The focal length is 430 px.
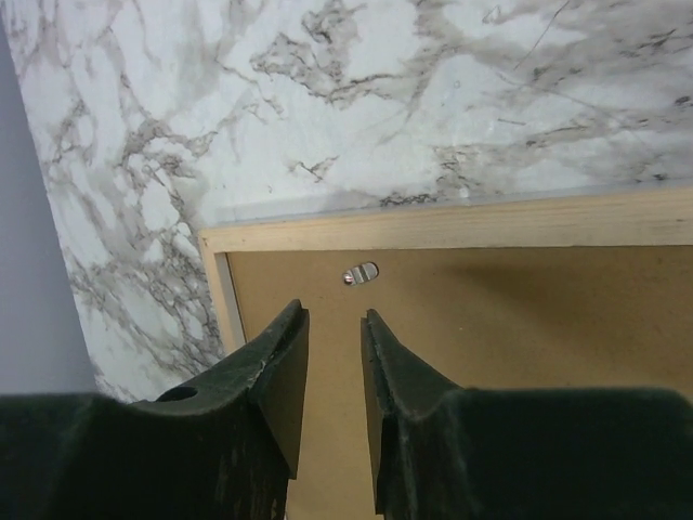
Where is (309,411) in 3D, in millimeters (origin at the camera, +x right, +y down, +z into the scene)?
(-24, 87, 250)

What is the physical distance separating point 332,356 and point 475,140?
12.9 cm

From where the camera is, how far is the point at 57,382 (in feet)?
1.877

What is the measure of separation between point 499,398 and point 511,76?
139mm

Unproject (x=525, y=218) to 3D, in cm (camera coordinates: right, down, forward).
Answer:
(5.5, -1.4, 13.3)

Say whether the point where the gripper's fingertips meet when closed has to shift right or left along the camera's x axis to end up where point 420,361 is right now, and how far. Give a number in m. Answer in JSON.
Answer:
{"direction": "right", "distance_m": 0.022}

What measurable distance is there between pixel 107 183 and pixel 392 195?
305 millimetres

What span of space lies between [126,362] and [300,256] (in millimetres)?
352

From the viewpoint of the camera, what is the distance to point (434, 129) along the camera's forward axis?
166 mm

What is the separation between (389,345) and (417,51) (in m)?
0.118

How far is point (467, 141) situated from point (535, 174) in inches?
1.11

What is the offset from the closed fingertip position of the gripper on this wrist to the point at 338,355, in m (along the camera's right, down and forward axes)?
(0.000, 0.029, 0.072)

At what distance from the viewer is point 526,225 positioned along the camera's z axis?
0.436 ft

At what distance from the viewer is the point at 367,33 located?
0.173 meters

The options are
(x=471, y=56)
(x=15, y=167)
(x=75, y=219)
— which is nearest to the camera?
(x=471, y=56)

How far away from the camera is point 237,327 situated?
10.61 inches

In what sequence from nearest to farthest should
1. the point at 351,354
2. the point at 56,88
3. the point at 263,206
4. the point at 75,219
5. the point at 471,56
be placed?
1. the point at 471,56
2. the point at 351,354
3. the point at 263,206
4. the point at 56,88
5. the point at 75,219

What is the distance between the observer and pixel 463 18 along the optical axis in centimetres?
14.8

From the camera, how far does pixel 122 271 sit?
404 millimetres

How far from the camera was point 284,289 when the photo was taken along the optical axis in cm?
23.4

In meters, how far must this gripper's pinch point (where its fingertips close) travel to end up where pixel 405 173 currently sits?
0.071

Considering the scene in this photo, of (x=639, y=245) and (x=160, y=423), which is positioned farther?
(x=639, y=245)

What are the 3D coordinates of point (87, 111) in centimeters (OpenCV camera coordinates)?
(-22.9, -13.2, 36.5)

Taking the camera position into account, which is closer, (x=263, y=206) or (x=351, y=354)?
(x=351, y=354)

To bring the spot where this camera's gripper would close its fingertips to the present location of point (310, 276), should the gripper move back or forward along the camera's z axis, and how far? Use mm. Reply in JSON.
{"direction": "forward", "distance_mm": 69}

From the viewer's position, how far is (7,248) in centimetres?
50.8

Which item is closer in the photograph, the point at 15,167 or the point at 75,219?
the point at 75,219
